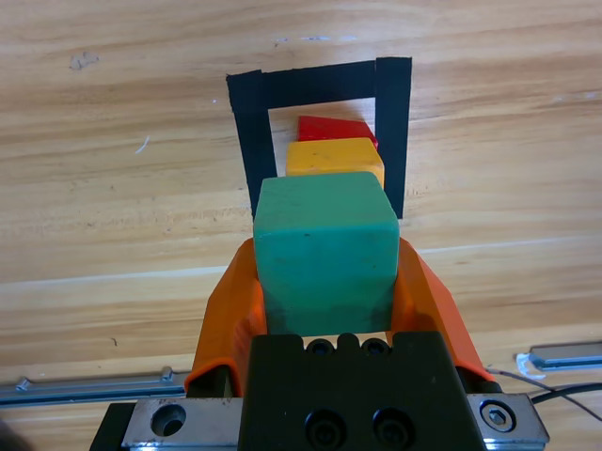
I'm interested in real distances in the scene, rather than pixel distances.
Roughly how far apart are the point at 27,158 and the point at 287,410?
0.805ft

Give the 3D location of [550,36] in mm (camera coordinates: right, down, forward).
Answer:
(134, -103, 195)

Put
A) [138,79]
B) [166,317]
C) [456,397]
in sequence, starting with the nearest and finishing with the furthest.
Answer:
1. [456,397]
2. [138,79]
3. [166,317]

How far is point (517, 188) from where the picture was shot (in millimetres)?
242

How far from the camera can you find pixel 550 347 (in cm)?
32.2

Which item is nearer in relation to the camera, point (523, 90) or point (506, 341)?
point (523, 90)

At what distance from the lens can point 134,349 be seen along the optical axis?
0.319 metres

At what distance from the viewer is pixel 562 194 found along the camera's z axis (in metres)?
0.244

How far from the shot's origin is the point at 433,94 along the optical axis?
0.691 feet

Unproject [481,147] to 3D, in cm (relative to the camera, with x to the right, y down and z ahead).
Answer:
(11.2, -5.0, 22.7)

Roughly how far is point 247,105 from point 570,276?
270 mm

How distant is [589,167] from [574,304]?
12.4cm

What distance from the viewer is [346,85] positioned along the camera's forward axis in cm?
20.8

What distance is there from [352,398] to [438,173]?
0.198 metres

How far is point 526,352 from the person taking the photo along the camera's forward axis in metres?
0.325

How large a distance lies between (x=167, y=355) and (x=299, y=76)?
256 millimetres

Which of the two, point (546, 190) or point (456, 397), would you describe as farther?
point (546, 190)

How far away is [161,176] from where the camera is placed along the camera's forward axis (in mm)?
235

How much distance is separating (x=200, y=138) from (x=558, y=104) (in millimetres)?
212

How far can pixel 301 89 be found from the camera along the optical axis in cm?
20.9

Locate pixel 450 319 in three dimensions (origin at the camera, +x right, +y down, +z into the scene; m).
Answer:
(0.040, 0.024, 0.097)

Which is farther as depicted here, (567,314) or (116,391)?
(116,391)

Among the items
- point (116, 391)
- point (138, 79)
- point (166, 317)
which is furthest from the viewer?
point (116, 391)
